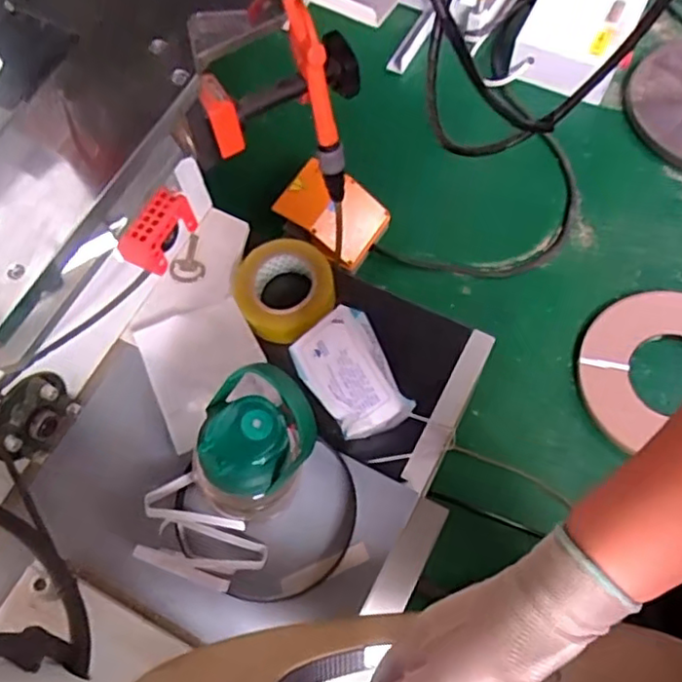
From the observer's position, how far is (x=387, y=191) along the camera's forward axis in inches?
66.61

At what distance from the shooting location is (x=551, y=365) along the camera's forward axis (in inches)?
59.85

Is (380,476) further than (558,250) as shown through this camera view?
No

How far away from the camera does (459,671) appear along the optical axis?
319 millimetres

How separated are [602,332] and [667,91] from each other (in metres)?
0.862

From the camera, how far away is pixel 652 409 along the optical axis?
141.6 cm

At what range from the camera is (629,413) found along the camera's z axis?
55.57 inches

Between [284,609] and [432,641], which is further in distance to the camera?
[284,609]

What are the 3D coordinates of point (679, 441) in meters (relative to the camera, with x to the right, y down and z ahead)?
(0.171, 0.051, 0.316)

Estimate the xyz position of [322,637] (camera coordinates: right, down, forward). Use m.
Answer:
(-0.018, 0.285, 0.596)

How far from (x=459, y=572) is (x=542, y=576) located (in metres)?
0.963

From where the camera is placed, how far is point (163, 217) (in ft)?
2.066

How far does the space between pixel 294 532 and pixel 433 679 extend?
1.342 ft

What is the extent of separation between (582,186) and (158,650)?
5.017 feet

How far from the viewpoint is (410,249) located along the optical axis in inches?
69.11

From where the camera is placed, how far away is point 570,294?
1604mm

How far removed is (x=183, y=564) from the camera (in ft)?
2.198

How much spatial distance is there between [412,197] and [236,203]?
479mm

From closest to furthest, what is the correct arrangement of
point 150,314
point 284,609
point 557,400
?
point 284,609
point 150,314
point 557,400

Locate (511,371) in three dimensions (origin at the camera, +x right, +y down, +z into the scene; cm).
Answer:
(40.5, 7.3, 150.8)

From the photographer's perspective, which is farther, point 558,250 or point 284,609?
point 558,250

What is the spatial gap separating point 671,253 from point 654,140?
0.374 meters

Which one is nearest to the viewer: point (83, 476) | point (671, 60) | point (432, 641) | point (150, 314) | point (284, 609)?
point (432, 641)
